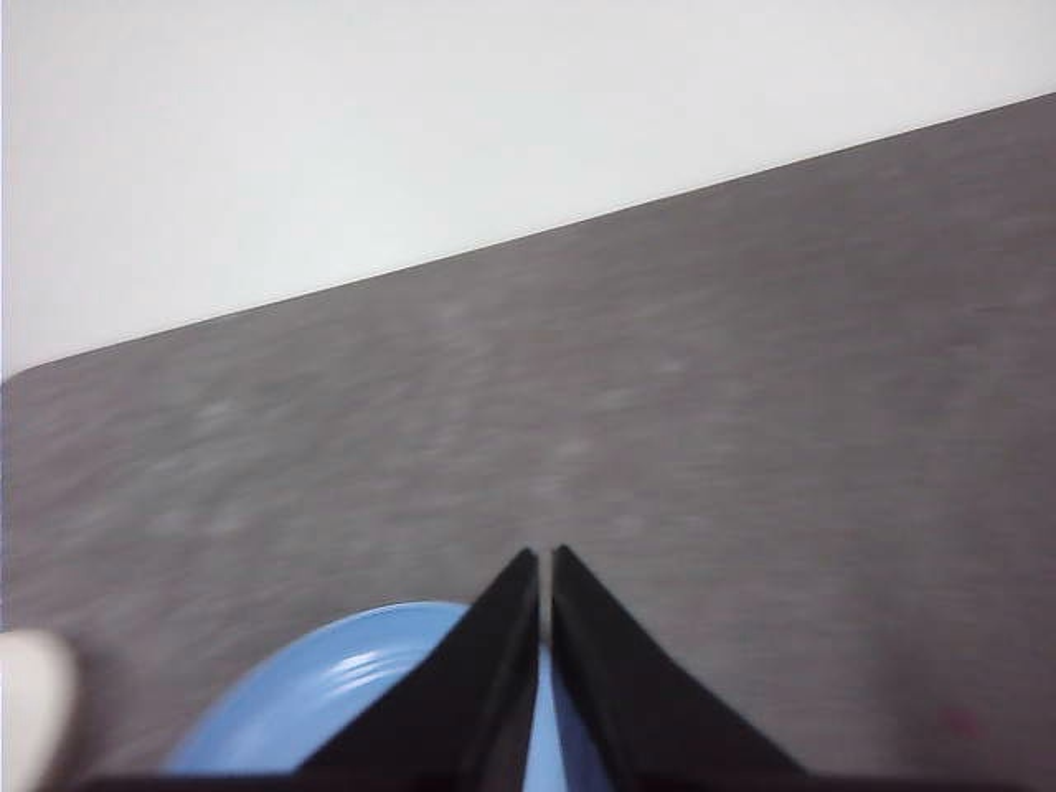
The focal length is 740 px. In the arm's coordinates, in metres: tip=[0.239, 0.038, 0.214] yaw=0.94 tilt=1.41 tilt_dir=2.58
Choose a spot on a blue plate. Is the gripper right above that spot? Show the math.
Blue plate: at (355, 685)
Spot straight below the gripper: below the picture
Offset right in the picture ≈ -0.164 m
Offset up in the picture ≈ 0.144 m
Picture right, in the arm's axes = (cos(yaw), sin(yaw)) = (cos(0.94), sin(0.94)) = (0.590, 0.808)
Picture up, in the arm's axes = (-sin(yaw), cos(yaw)) = (-0.808, 0.590)
Move = offset right · picture right + offset up · picture up = -0.164 · (0.590, 0.808) + 0.144 · (-0.808, 0.590) = (-0.213, -0.048) m
Target = tip + move = (0.239, 0.038) + (-0.213, -0.048) = (0.026, -0.010) m
Length of the move = √((-0.213)² + (-0.048)²) = 0.218 m
Lined up (within 0.02 m)? 0.218 ≥ 0.02, so no
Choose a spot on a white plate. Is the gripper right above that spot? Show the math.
White plate: at (35, 702)
Spot straight below the gripper: below the picture
Offset right in the picture ≈ -0.358 m
Offset up in the picture ≈ 0.170 m
Picture right, in the arm's axes = (cos(yaw), sin(yaw)) = (cos(0.94), sin(0.94)) = (0.590, 0.808)
Picture up, in the arm's axes = (-sin(yaw), cos(yaw)) = (-0.808, 0.590)
Move = offset right · picture right + offset up · picture up = -0.358 · (0.590, 0.808) + 0.170 · (-0.808, 0.590) = (-0.349, -0.189) m
Target = tip + move = (0.239, 0.038) + (-0.349, -0.189) = (-0.110, -0.151) m
Length of the move = √((-0.349)² + (-0.189)²) = 0.397 m
Lined up (within 0.02 m)? 0.397 ≥ 0.02, so no
